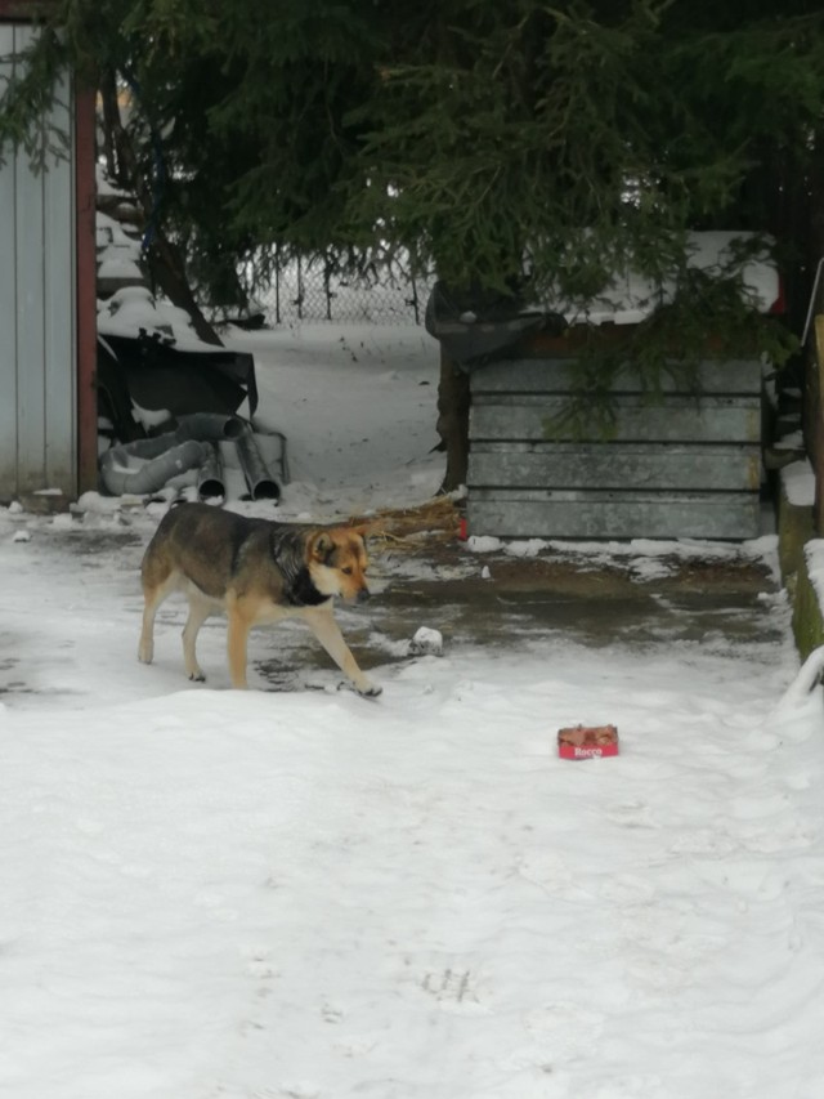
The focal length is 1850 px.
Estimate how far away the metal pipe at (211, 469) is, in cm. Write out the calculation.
Edges: (211, 443), (211, 501)
Physical span ~ 39.6 cm
Apparent span = 501 - 443 = 58 px
Depth = focal length * physical span / apparent span = 1850 * 39.6 / 58 = 1263.1 cm
